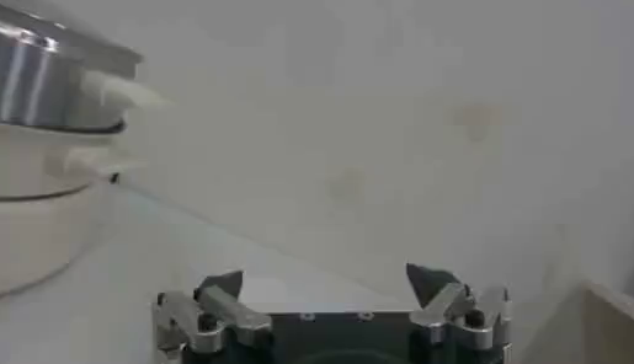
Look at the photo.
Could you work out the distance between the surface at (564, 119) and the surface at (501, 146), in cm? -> 10 centimetres
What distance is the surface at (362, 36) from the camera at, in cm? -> 62 centimetres
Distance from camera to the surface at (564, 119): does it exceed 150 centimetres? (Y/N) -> N
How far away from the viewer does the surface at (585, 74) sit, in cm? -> 62 centimetres
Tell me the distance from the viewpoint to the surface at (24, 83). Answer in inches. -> 10 inches
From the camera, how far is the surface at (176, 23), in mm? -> 629 millimetres
